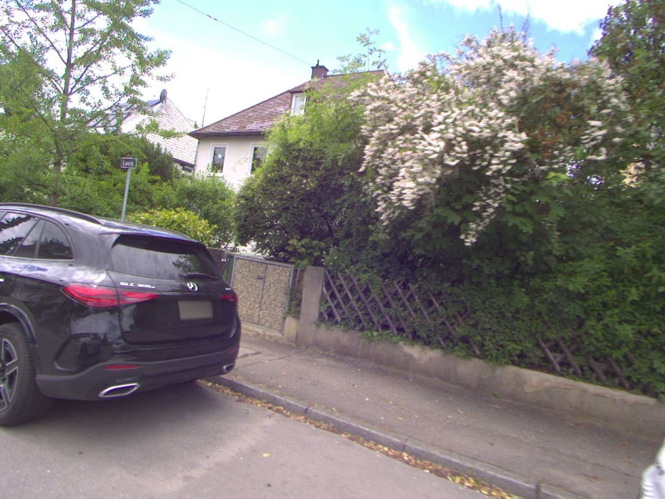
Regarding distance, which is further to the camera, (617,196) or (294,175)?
(294,175)

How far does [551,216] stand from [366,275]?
251cm

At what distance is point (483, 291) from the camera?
5167 millimetres

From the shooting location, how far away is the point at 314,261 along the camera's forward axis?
21.7 ft

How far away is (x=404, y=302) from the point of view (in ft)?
18.4

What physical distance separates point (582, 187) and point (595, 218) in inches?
44.8

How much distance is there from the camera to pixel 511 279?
5124 millimetres

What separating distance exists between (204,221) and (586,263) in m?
8.49

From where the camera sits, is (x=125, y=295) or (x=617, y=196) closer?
(x=125, y=295)

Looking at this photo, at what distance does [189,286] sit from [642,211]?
5027 millimetres

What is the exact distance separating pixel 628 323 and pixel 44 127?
11899 mm

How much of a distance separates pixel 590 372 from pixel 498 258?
5.03 ft

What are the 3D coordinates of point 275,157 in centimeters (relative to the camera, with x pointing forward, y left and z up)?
(639, 89, 137)

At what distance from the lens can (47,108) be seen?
9.45m

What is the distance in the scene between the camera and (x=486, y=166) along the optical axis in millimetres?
4045

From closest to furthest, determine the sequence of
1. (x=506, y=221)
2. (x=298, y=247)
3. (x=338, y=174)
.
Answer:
(x=506, y=221)
(x=338, y=174)
(x=298, y=247)

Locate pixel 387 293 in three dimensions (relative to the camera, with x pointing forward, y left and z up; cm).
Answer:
(572, -76, -60)

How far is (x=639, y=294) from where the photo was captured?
418 cm

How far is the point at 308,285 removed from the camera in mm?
6302

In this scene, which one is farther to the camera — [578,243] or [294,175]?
[294,175]

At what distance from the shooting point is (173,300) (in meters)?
3.22

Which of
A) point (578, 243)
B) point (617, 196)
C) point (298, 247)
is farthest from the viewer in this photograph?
point (298, 247)

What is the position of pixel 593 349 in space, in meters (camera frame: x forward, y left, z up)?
(4.46, -2.81, -1.04)
